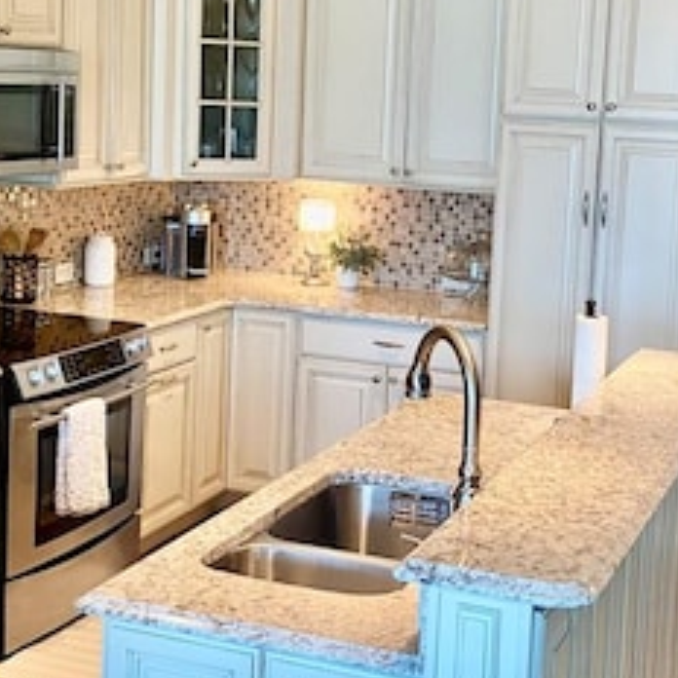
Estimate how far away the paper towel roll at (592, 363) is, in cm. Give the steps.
Endpoints: (583, 311), (578, 406)
Physical span ≈ 23.2 cm
Span in pixels = √((583 - 578)² + (406 - 311)²) = 95 px
Focal length ≈ 1310 px
Depth = focal length × physical span / span in pixels = 1310 × 23.2 / 95 = 319.9 cm
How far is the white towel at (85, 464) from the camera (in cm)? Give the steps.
Endpoints: (82, 400), (82, 516)
Physical span ≈ 35.8 cm
Span in pixels = 516 - 400 = 116 px
Depth = focal length × physical span / span in pixels = 1310 × 35.8 / 116 = 404.3 cm
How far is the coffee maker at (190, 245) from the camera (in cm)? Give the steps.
Endpoints: (187, 201), (187, 279)
Physical span ≈ 32.1 cm
Span in pixels = 279 - 201 = 78 px
Depth = focal length × physical span / span in pixels = 1310 × 32.1 / 78 = 539.1 cm
